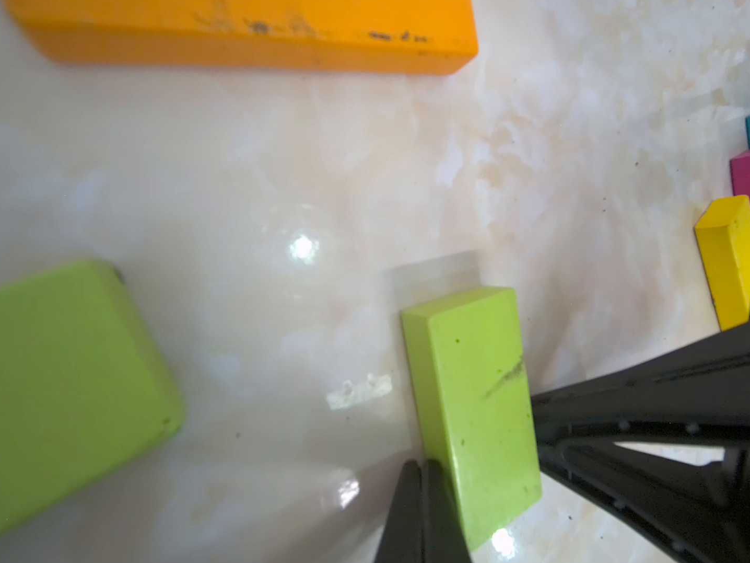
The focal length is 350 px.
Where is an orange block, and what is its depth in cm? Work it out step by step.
Position in the image: (242, 26)
Endpoints: (18, 26), (475, 26)
Size in pixels = 475 - 18 = 457 px
Real size: about 8.4 cm
Depth = focal length * real size / size in pixels = 350 * 8.4 / 457 = 6.4 cm
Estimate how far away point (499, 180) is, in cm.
11.3
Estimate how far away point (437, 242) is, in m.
0.100
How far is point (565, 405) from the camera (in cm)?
9.8
